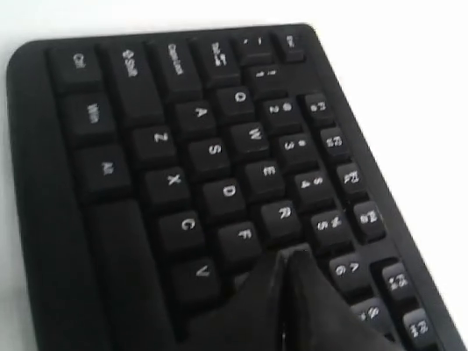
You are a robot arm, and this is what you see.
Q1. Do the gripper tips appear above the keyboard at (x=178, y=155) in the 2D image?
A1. no

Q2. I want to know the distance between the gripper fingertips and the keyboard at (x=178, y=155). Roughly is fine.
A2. 80 mm

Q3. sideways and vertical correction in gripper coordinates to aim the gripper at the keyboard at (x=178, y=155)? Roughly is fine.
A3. left by 41 mm, up by 25 mm

